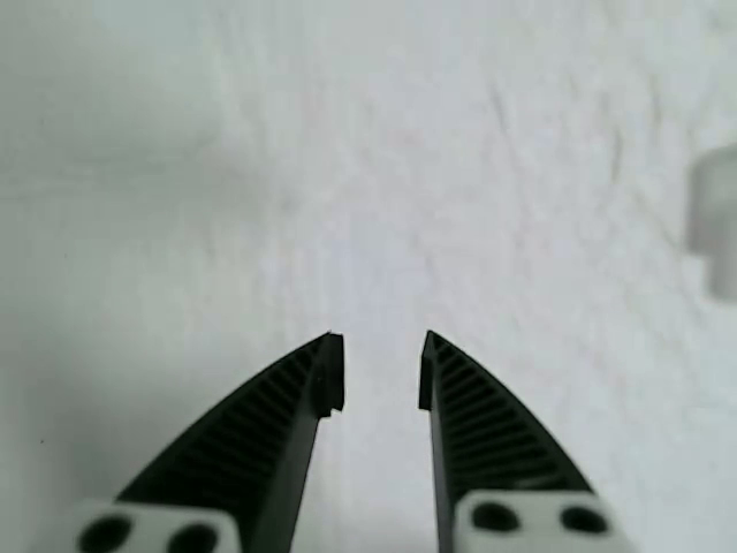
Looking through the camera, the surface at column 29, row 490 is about 23 centimeters away.
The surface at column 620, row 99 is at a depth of 17 centimeters.
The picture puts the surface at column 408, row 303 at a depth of 20 centimeters.
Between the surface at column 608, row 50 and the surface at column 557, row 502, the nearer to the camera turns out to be the surface at column 557, row 502.
